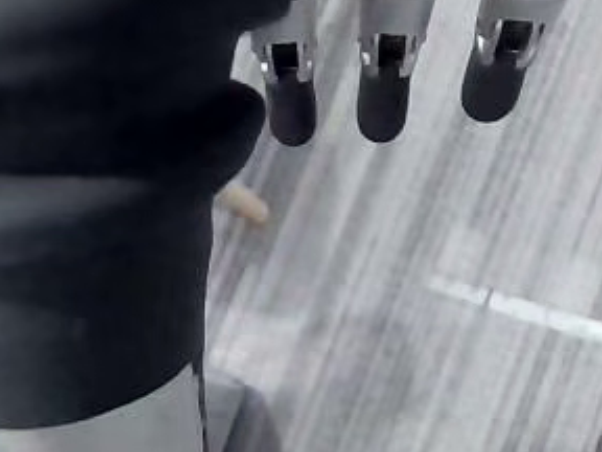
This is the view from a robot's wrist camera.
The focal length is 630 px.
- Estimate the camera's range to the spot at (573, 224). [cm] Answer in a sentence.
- In this image, the depth of the spot at (573, 224) is roughly 55.0 cm.
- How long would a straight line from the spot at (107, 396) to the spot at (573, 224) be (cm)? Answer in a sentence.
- The vector from the spot at (107, 396) to the spot at (573, 224) has a length of 55.6 cm.
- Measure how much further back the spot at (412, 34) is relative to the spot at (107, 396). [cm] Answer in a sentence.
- With the spot at (107, 396) set to zero depth, the spot at (412, 34) sits at 9.8 cm.
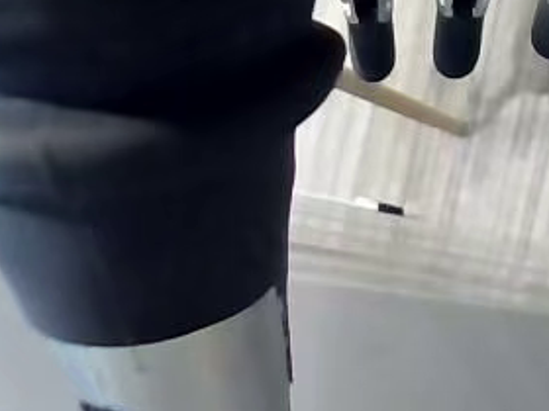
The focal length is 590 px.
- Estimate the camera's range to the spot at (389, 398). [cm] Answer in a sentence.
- In this image, the depth of the spot at (389, 398) is roughly 20.9 cm.
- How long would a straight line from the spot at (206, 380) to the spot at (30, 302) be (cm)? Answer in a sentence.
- The vector from the spot at (206, 380) to the spot at (30, 302) has a length of 2.0 cm.
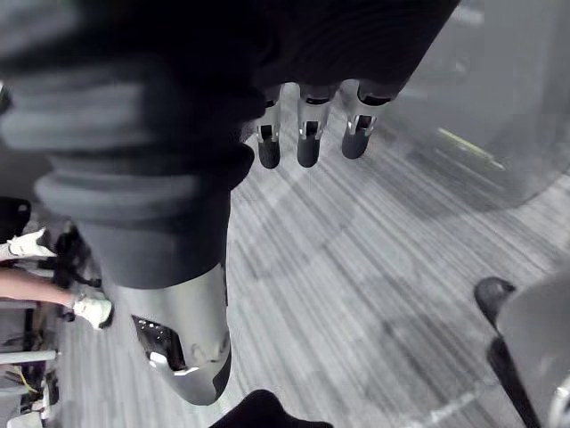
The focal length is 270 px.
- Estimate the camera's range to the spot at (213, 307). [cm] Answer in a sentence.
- In this image, the depth of the spot at (213, 307) is roughly 7.9 cm.
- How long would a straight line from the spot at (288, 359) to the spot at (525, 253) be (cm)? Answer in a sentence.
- The vector from the spot at (288, 359) to the spot at (525, 253) has a length of 51.8 cm.
